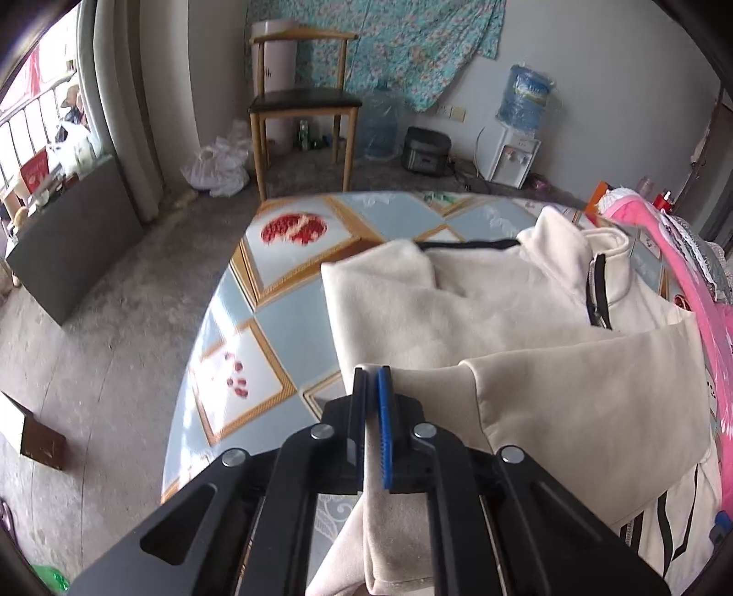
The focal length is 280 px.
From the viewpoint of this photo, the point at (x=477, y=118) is 1.31 metres away.
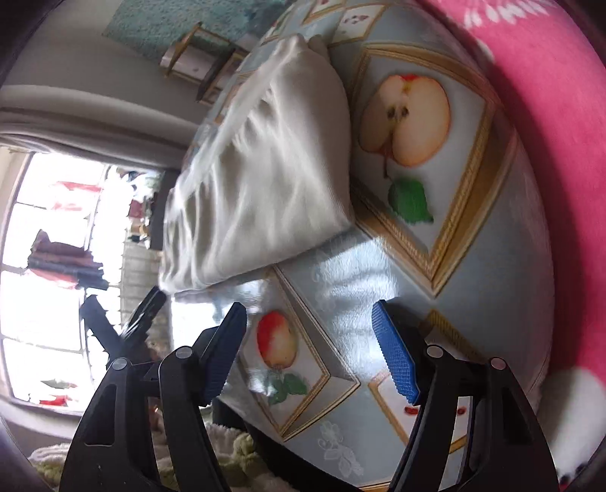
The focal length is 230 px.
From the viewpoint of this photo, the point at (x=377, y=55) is 0.12 metres away.
